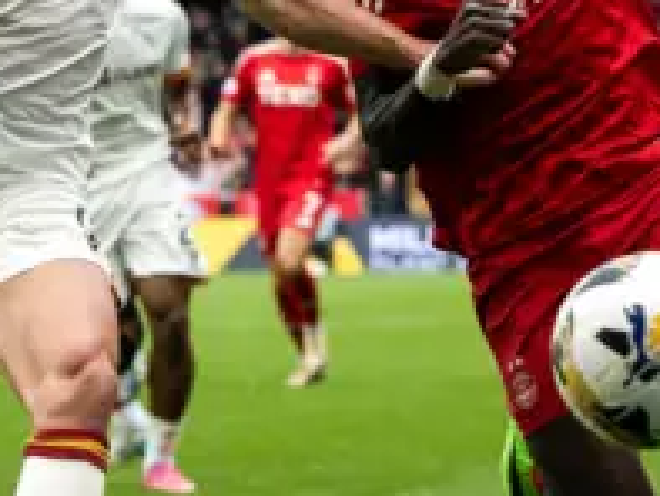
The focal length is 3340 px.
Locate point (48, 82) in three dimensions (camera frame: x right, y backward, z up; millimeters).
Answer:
(-598, -7086, 352)

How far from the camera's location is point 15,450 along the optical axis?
14854mm

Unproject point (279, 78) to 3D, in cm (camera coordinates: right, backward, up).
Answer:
(-30, -1983, 100)

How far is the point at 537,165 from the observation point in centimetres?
748

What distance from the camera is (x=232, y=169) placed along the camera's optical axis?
1547 inches

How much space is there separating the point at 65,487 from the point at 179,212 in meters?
7.02

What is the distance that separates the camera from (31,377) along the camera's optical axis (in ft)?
22.2

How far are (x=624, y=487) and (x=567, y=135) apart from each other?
2.90 feet

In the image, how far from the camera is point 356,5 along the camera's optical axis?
7532mm

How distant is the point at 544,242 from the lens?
7.52 meters

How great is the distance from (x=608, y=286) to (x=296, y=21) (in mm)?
942

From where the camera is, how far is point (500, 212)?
24.9 ft

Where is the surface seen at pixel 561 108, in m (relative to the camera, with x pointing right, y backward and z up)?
(0.51, -7.44, 0.31)

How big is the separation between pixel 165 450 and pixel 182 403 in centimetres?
20

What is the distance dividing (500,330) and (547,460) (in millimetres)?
330

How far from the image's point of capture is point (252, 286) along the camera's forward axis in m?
34.7

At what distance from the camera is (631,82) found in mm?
7464

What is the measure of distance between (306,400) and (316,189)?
1.73m
